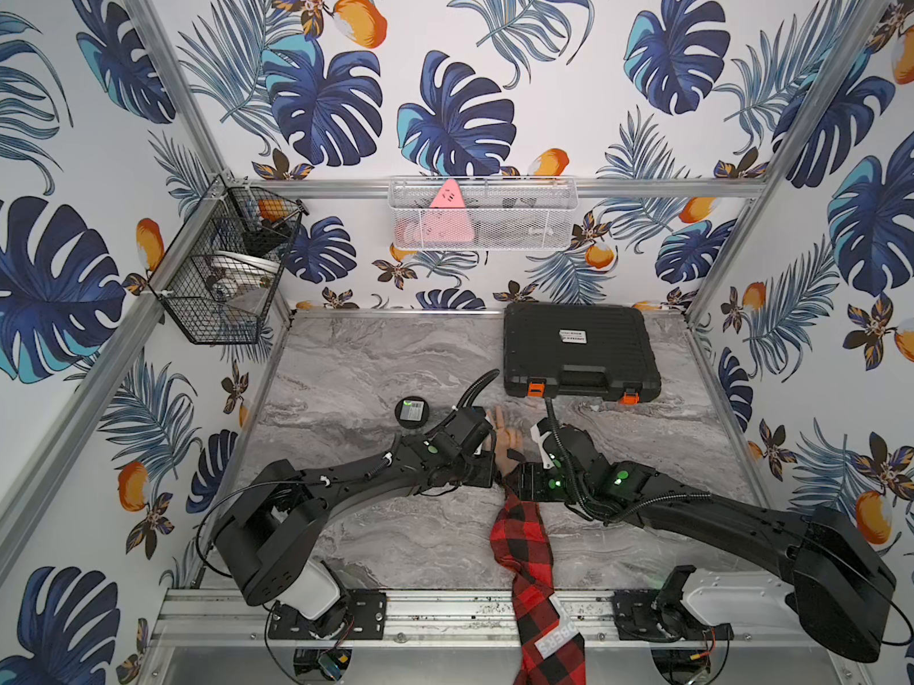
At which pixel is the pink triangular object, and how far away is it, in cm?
(448, 213), 94.1 cm
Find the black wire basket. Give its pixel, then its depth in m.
(216, 283), 0.852 m
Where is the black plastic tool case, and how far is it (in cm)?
(594, 351), 106.5 cm
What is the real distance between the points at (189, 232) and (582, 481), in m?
0.849
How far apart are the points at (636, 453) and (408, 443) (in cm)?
58.7
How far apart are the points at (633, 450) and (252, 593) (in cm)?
80.5
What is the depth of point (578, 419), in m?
1.028
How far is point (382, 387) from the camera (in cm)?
108.3
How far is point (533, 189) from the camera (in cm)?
93.2
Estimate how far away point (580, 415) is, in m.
1.031
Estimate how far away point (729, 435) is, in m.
1.016
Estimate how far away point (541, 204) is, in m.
0.966
